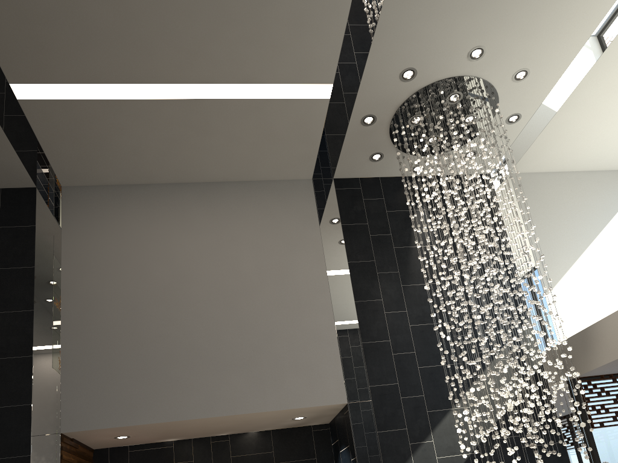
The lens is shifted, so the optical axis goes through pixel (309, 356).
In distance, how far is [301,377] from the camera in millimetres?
6197

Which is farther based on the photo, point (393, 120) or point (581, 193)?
point (581, 193)

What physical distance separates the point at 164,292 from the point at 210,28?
9.31ft

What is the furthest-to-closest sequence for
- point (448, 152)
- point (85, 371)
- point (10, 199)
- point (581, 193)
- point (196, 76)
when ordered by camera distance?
point (581, 193), point (448, 152), point (10, 199), point (85, 371), point (196, 76)

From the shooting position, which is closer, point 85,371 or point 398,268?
point 85,371

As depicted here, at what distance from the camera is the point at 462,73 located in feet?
18.6

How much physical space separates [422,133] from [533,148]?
5.73 feet

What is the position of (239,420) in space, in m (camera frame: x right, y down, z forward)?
(-0.84, 0.78, 6.31)

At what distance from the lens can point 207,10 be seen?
4.58 m

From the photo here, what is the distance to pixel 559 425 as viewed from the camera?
460cm

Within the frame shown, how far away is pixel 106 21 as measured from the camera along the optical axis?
4.56m

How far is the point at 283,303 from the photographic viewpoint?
6.46 meters

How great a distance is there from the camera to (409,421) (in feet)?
20.4

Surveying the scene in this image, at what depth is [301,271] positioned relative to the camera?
6.63 m

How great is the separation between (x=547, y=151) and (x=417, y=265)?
8.17 feet

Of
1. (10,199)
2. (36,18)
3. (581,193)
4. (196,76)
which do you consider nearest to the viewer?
(36,18)

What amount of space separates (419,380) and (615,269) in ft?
11.3

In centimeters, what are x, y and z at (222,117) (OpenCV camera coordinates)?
(-96, -267, 580)

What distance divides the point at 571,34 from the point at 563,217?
8.75 ft

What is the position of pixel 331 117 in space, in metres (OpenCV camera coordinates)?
(0.26, -2.77, 6.02)

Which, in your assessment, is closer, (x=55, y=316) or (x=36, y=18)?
(x=36, y=18)

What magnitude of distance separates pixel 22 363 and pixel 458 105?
18.3ft

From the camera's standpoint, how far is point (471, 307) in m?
6.13
